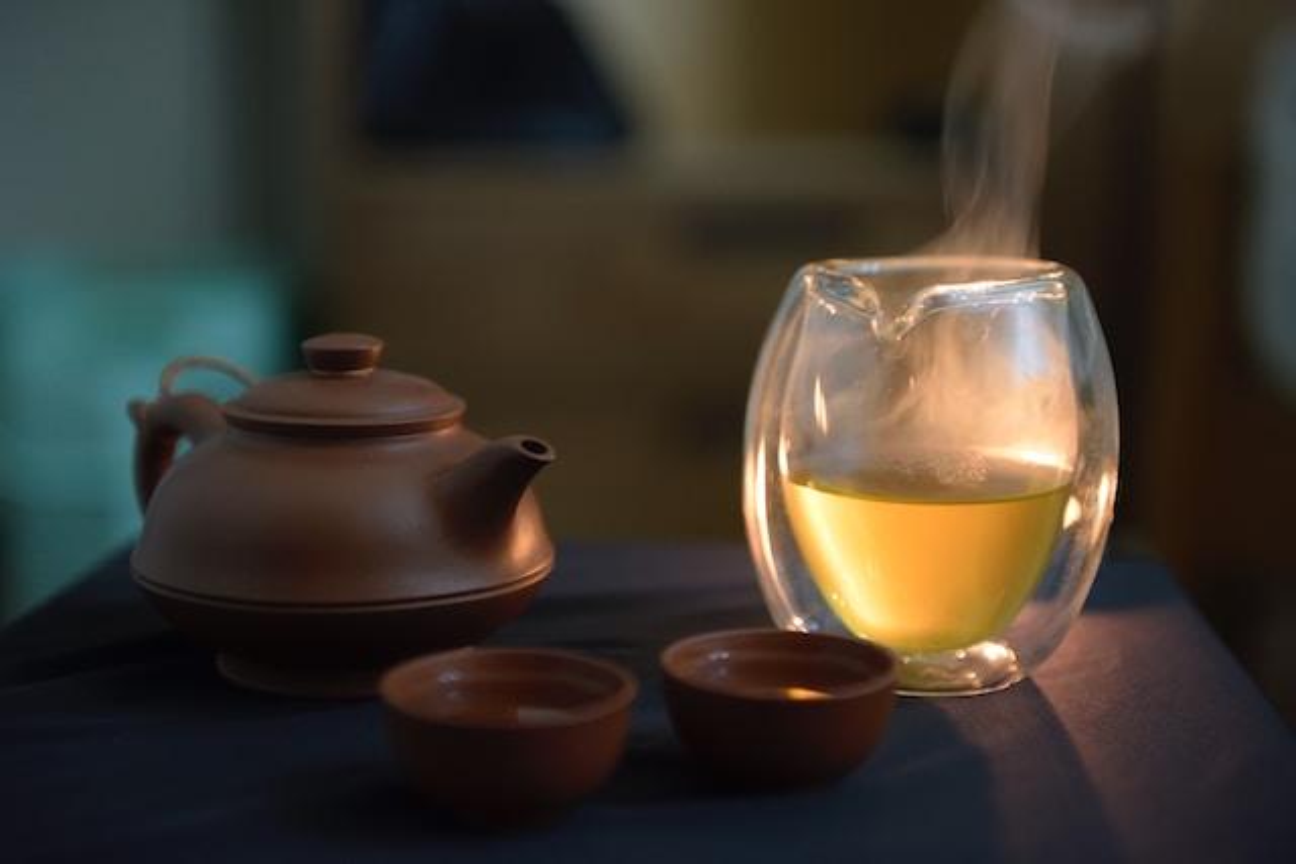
Prompt: Does the double-walled glass at x=934, y=460 measure less than 8cm from side to side? (Y/N)
Response: N

Prompt: Does the small clay cup at x=507, y=729 measure less than 4cm from side to side? (Y/N)
Response: N

Prompt: Does the clay teapot at x=333, y=521 measure less than 5cm from side to side? (Y/N)
Response: N

Prompt: How far is the teapot lid at x=345, y=395 from me, looking through this camera?
Response: Close to 76cm.

